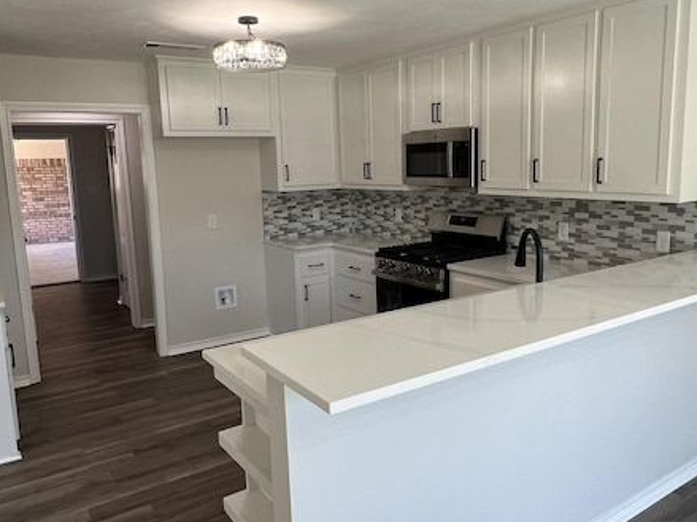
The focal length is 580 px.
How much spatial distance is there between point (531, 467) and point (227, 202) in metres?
3.55

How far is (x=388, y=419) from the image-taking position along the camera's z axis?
5.65 ft

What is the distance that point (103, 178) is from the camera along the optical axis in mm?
8255

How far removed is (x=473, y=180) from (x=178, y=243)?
249 cm

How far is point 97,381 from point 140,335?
1.17m

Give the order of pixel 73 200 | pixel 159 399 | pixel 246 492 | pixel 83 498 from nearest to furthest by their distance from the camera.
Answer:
pixel 246 492
pixel 83 498
pixel 159 399
pixel 73 200

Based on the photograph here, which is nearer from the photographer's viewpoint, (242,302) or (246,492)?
(246,492)

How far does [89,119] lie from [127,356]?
7.04 feet

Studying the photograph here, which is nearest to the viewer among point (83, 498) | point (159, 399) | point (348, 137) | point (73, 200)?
point (83, 498)

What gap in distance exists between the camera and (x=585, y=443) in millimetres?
2273

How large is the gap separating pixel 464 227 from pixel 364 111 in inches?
48.8

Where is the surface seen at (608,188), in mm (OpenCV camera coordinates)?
(1312, -369, 2892)

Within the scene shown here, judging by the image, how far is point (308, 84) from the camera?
186 inches

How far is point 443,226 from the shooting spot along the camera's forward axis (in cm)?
432

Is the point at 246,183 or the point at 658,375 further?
the point at 246,183

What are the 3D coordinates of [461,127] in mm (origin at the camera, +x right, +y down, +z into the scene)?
(718, -851, 3670)

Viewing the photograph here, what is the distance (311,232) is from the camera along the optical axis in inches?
210

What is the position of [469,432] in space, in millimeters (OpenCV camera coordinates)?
(395, 560, 1907)

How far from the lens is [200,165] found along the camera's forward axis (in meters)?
4.81

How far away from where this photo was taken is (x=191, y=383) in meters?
4.24

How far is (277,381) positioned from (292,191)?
361 cm

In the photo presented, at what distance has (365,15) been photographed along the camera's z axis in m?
3.02

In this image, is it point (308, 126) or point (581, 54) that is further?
point (308, 126)
